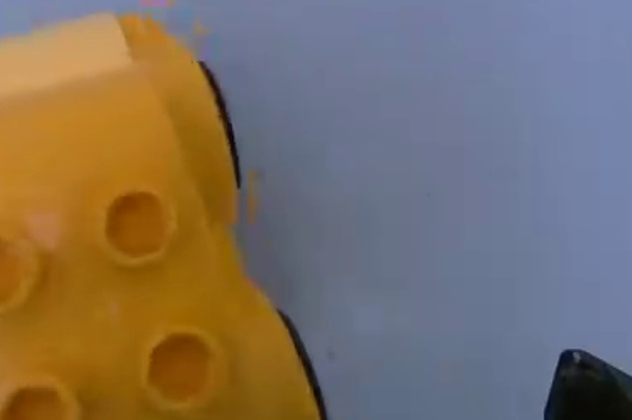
From the hand's current position, the yellow build located at (x=48, y=171) is to the left.
The photo places the yellow build located at (x=48, y=171) at a depth of 8.1 centimetres.
